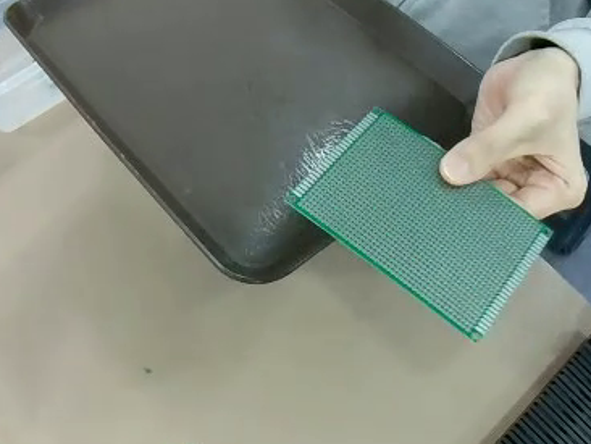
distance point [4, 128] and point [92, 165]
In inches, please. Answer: ~5.9 in
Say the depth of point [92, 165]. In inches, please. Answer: Roughly 27.4 in.
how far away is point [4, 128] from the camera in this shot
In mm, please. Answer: Estimated at 705 mm.
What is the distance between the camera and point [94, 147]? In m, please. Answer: The camera is 0.708 m from point [94, 147].
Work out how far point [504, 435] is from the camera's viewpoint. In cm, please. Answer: Looks like 51.8 cm.
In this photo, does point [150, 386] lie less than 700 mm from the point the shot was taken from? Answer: yes
